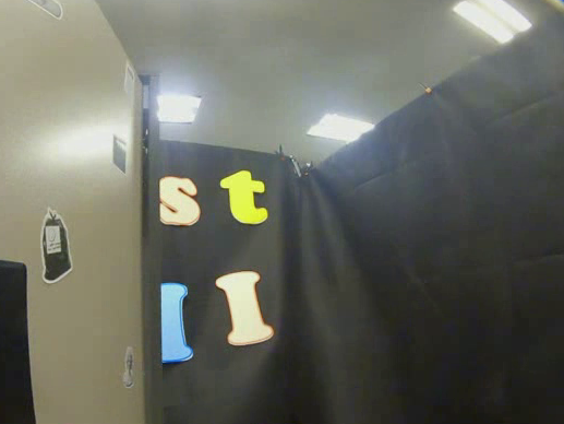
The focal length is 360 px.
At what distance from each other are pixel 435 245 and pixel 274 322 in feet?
2.031

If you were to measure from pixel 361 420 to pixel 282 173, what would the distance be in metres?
1.121

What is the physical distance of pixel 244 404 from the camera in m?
0.971

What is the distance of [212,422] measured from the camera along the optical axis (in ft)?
2.978

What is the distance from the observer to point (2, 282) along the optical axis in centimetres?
9.9

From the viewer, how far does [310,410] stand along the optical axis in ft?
3.280

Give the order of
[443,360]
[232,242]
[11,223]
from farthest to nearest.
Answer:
1. [232,242]
2. [443,360]
3. [11,223]

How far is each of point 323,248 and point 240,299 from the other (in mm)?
382

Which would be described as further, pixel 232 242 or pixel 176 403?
pixel 232 242

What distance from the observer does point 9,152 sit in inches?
6.45

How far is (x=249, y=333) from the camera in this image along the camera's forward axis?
1106 mm

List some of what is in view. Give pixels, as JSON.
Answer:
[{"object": "small sticker", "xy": [55, 247]}]

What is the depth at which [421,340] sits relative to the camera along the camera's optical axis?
2.933 feet

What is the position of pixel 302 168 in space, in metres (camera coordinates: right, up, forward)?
(0.099, 0.216, 1.555)

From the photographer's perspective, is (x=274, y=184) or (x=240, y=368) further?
(x=274, y=184)

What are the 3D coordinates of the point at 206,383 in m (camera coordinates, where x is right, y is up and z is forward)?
(-0.213, -0.611, 0.970)

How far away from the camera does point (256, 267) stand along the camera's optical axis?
125.3cm

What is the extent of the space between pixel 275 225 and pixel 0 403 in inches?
51.29
